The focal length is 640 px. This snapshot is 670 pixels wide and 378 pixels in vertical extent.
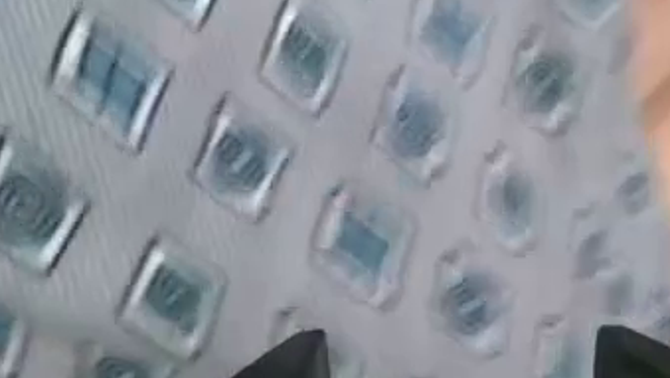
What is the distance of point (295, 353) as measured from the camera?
93mm

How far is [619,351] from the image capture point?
0.091 meters

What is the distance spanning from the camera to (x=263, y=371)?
0.086 m

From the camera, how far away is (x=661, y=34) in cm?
21.7
